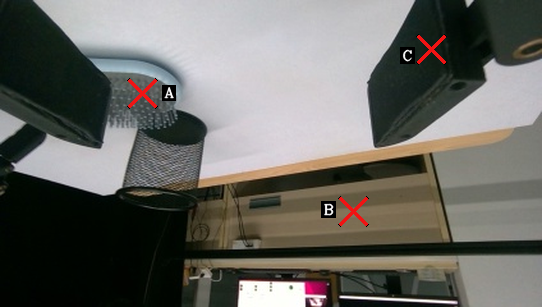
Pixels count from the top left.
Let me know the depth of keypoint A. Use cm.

roughly 25.4 cm

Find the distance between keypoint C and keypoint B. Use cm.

roughly 145.1 cm

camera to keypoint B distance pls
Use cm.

roughly 142.0 cm

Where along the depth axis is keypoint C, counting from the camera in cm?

roughly 6.0 cm

